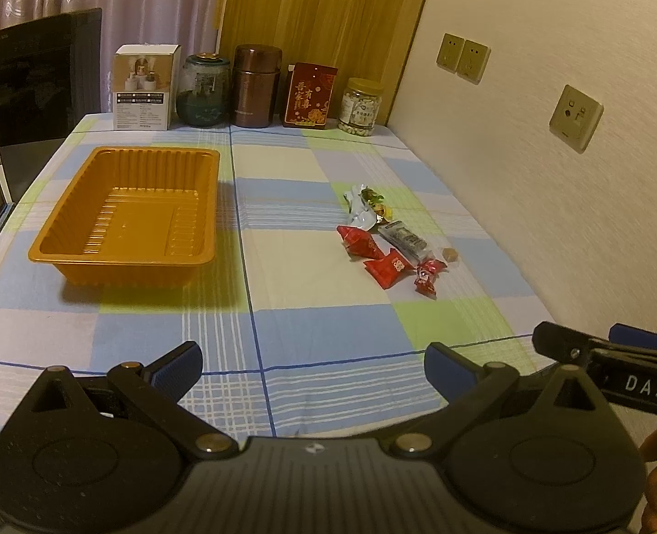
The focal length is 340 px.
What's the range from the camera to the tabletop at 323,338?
14.5 inches
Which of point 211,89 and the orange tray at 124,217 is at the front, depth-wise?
the orange tray at 124,217
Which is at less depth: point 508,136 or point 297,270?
point 297,270
